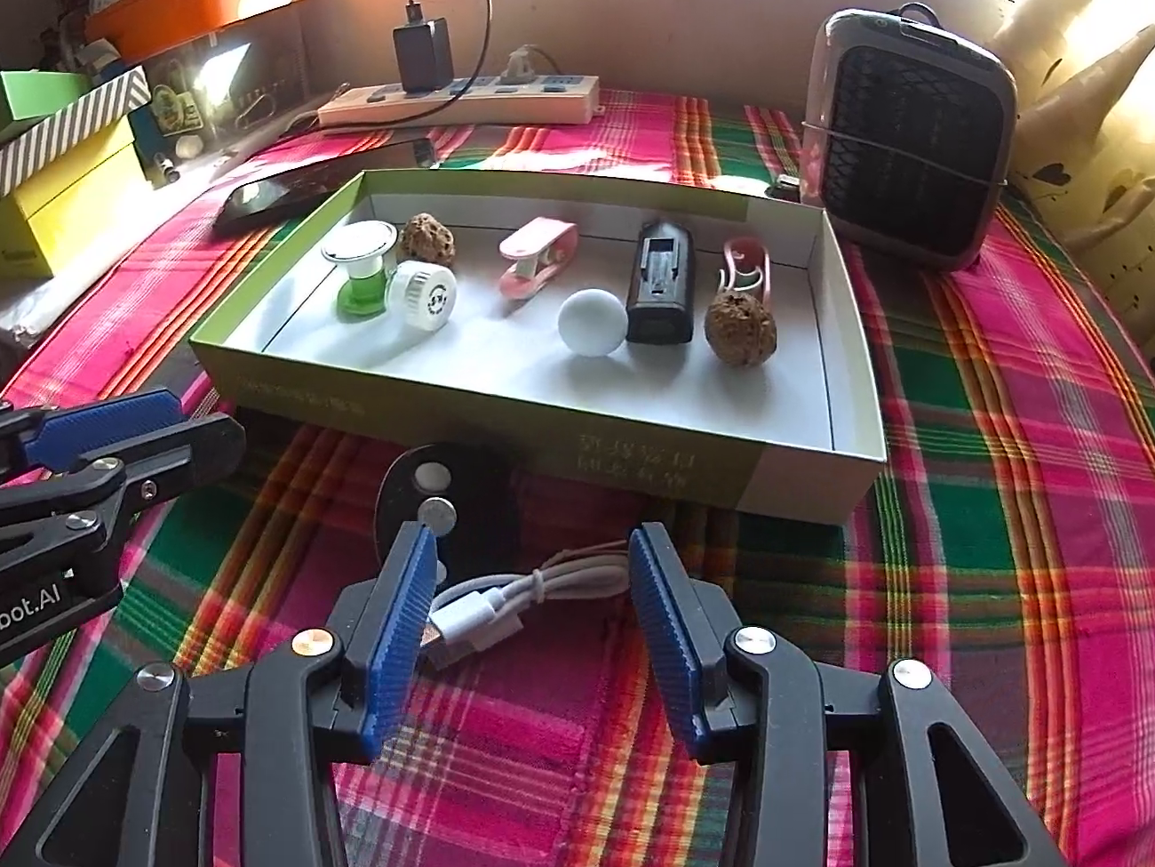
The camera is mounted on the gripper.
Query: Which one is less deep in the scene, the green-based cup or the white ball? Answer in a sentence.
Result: Of the white ball and the green-based cup, the one nearer the lens is the white ball.
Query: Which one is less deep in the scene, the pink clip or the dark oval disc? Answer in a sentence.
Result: Of the dark oval disc and the pink clip, the one nearer the lens is the dark oval disc.
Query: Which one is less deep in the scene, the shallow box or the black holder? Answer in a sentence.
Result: Of the black holder and the shallow box, the one nearer the lens is the shallow box.
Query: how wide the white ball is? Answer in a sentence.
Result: The real width of the white ball is roughly 0.025 meters.
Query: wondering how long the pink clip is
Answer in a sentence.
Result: Tip to tip, the pink clip measures about 0.042 meters.
